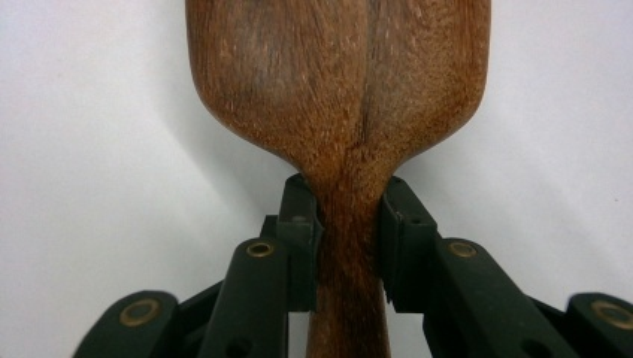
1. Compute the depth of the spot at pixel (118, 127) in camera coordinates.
108 mm, roughly.
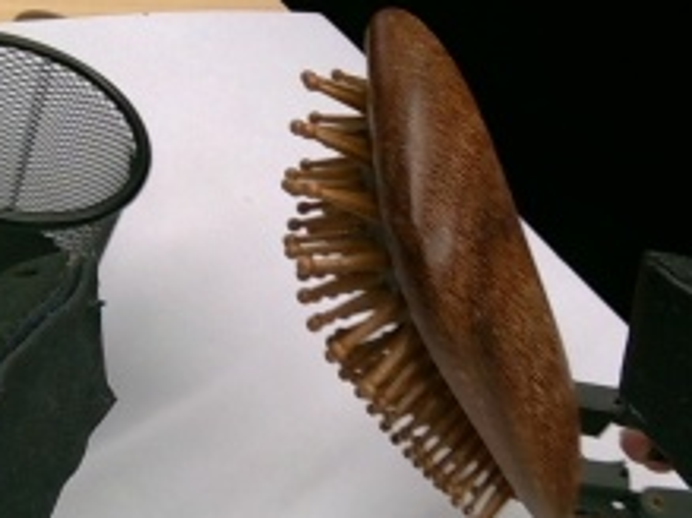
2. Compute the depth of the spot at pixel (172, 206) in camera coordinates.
373 mm, roughly.
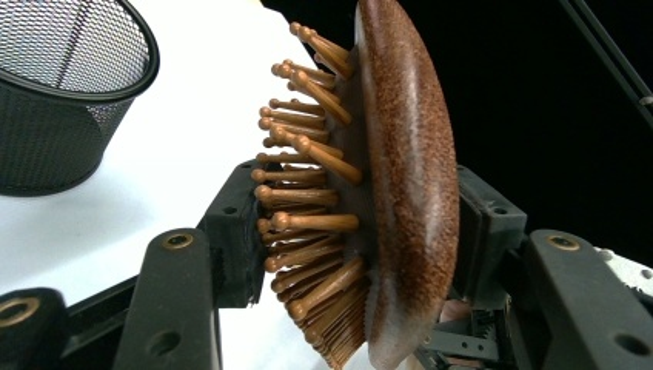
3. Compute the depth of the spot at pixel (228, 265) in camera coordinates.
81 mm, roughly.
